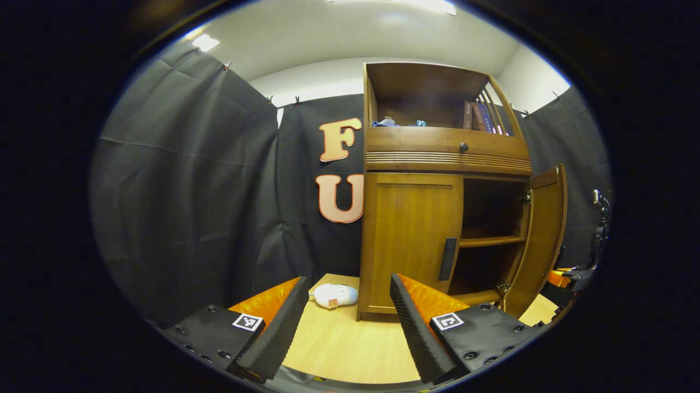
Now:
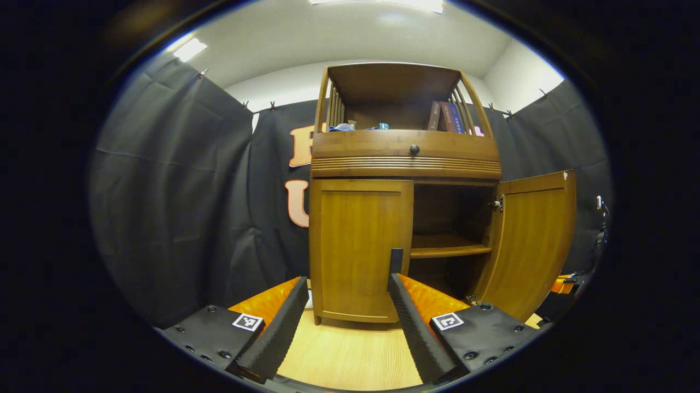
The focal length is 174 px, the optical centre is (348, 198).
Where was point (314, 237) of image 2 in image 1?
[369, 229]
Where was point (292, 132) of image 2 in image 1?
[321, 127]
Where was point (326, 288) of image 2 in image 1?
[376, 281]
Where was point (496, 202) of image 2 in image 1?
[528, 196]
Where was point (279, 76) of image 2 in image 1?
[301, 72]
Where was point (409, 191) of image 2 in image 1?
[460, 185]
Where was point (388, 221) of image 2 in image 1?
[441, 212]
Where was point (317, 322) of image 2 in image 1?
[358, 318]
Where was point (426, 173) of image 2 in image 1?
[473, 169]
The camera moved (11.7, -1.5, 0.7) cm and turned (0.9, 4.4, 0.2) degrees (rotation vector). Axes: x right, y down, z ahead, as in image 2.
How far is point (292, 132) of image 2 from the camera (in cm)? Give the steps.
Match in image 1: (321, 127)
Lens distortion: too large to triangulate
Depth ≈ 109.8 cm
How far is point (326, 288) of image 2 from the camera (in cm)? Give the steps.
Match in image 1: (376, 281)
Lens distortion: too large to triangulate
Depth ≈ 46.0 cm
